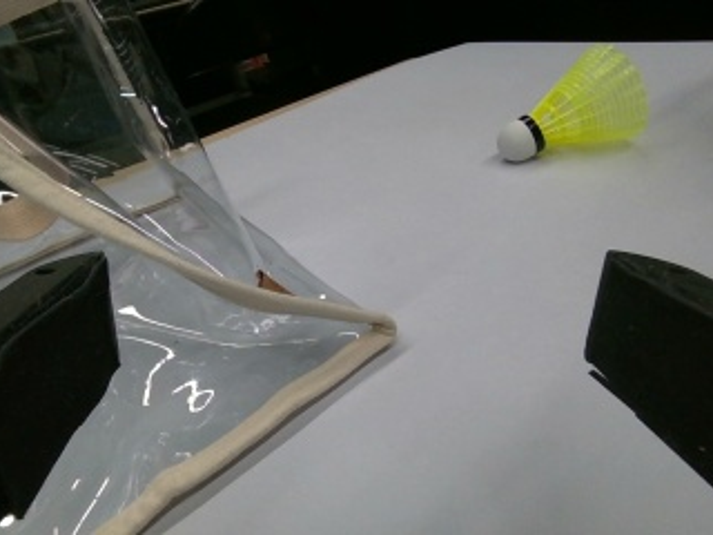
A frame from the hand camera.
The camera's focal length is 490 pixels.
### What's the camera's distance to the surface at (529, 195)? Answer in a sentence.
The z-distance from the camera to the surface at (529, 195) is 11.7 inches.

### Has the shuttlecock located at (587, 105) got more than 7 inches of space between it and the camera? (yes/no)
yes

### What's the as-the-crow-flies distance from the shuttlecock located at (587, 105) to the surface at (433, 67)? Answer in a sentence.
A string stretched from the shuttlecock located at (587, 105) to the surface at (433, 67) would measure 12.6 inches.

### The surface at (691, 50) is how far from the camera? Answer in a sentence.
The photo places the surface at (691, 50) at a depth of 19.9 inches.

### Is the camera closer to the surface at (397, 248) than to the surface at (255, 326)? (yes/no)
no

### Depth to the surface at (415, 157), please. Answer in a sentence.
The photo places the surface at (415, 157) at a depth of 14.5 inches.

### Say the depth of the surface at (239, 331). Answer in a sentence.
The distance between the lens and the surface at (239, 331) is 8.7 inches.

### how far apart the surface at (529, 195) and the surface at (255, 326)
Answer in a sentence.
Going straight from the surface at (529, 195) to the surface at (255, 326) covers 7.1 inches.

